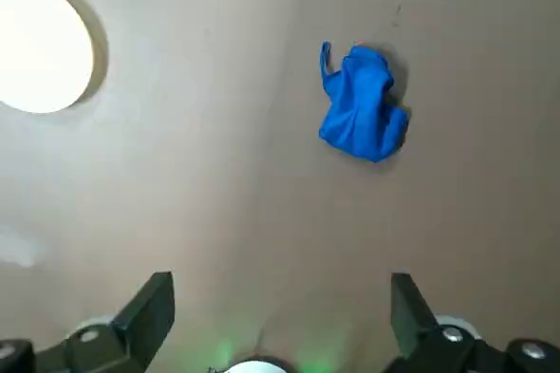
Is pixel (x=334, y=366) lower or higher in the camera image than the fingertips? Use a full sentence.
Pixel (x=334, y=366) is lower in the camera image.

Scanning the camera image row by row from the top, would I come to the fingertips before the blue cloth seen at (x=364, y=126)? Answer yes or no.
No.

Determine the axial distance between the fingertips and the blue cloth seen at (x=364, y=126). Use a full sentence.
Only counting the approach direction, the blue cloth seen at (x=364, y=126) is forward of the fingertip plane by 35.4 centimetres.

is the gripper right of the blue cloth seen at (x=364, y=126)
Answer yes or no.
No

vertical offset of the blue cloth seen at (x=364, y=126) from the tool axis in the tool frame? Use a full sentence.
The TCP, moving up or down in the gripper's frame to center on the blue cloth seen at (x=364, y=126), needs to go 4.3 centimetres up.

